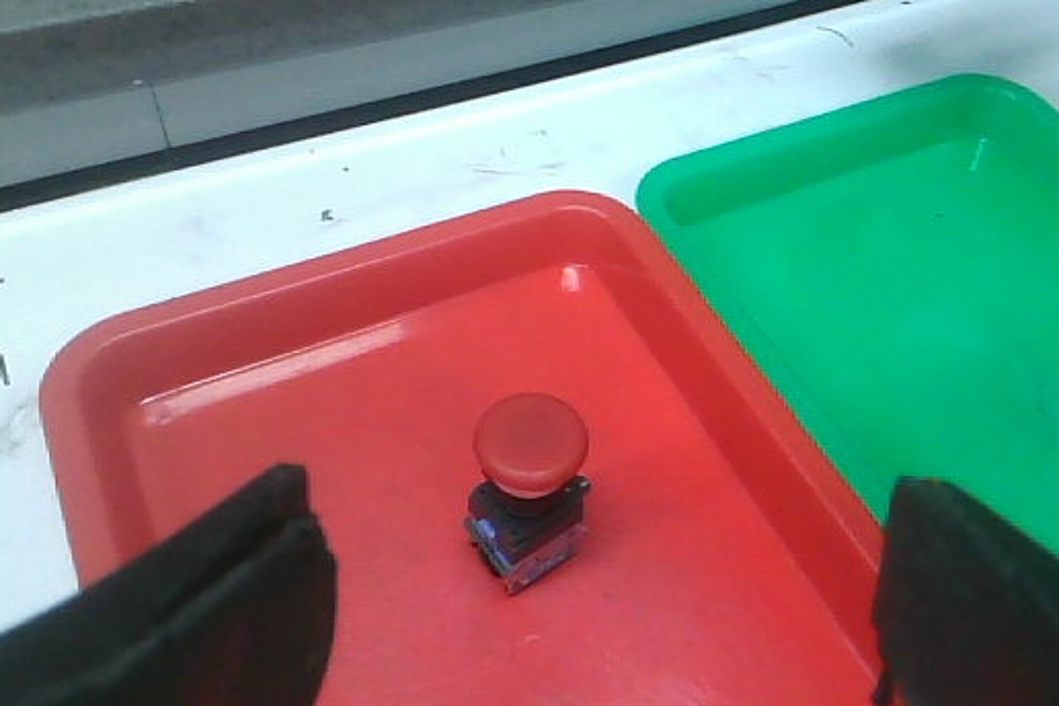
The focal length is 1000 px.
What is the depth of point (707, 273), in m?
0.46
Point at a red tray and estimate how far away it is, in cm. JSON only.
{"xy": [665, 694], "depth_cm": 35.5}
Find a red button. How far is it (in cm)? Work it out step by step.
Location: (528, 440)
Edge pixels: (483, 467), (581, 418)
Apparent size = √((581 − 483)² + (467 − 418)²) = 110 px
True size ≈ 3.6 cm
Distance from the camera = focal length × true size / apparent size = 1000 × 3.6 / 110 = 32.7 cm
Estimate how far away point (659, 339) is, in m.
0.45
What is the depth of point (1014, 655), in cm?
8.6
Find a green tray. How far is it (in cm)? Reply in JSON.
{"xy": [971, 300], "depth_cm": 50.3}
